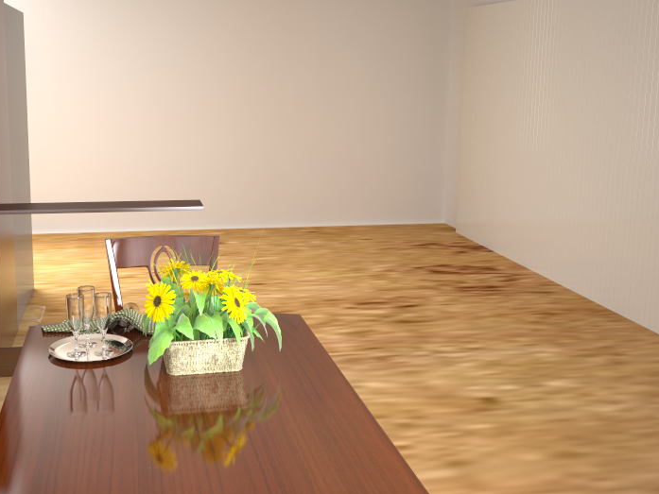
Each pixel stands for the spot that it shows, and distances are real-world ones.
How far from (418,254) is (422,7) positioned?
2.39 m

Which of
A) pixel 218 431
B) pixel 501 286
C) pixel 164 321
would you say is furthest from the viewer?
pixel 501 286

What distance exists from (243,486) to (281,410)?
32cm

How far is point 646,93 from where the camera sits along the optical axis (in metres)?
4.80

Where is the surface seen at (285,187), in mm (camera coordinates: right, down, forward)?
(-404, -541, 7548)

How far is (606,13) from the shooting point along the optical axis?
16.8 ft

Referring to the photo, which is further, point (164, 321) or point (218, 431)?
point (164, 321)

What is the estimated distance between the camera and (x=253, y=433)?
1.60 m

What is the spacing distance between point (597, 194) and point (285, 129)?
304 cm

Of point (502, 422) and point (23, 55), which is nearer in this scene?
point (502, 422)

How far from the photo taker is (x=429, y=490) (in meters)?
2.98

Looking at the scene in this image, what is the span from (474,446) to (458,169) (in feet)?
15.0

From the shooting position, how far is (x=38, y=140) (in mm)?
6934

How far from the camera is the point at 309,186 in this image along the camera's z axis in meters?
7.60

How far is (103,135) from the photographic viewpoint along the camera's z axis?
7.06m

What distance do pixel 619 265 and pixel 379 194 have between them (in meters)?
3.00

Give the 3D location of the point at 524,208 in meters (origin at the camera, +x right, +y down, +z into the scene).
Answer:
(1.43, -0.29, 6.27)

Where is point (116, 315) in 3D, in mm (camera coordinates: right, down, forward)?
(-552, 177, 2150)

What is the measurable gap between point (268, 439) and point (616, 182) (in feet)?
13.3

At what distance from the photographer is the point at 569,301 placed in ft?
17.7

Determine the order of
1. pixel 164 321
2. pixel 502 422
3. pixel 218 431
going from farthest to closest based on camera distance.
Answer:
pixel 502 422, pixel 164 321, pixel 218 431

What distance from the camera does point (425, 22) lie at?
7541 mm
